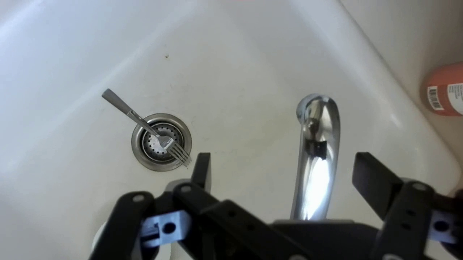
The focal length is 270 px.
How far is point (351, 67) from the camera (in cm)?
34.3
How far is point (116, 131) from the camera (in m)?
0.503
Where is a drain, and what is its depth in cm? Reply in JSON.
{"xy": [152, 154], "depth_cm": 51.7}
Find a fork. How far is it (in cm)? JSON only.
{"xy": [168, 143], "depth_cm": 51.8}
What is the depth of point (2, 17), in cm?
29.5
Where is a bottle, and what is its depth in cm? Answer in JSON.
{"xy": [441, 91], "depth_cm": 32.5}
